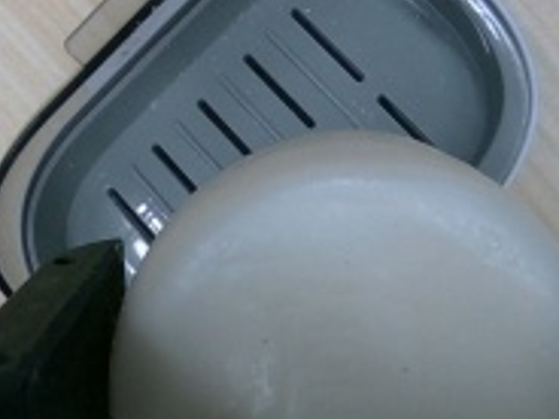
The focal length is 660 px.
Camera distance of the spot at (290, 44) (m)?
0.166 metres
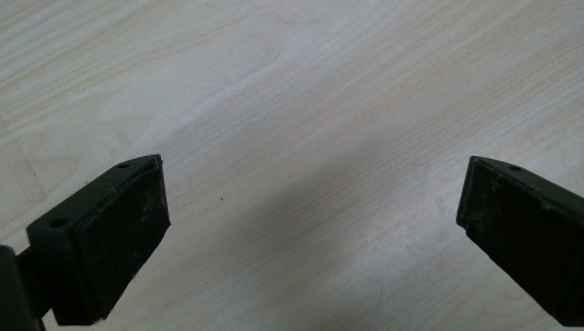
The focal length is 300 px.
Camera distance of the spot at (30, 155) (m)?
0.144 metres
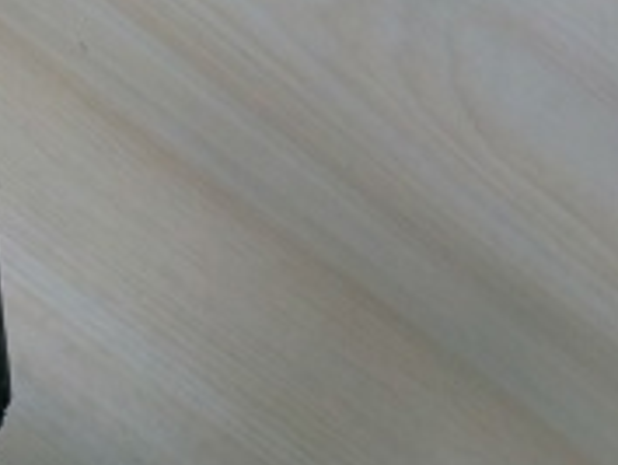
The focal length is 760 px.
Camera distance of the spot at (385, 180) (m)?
0.196 metres
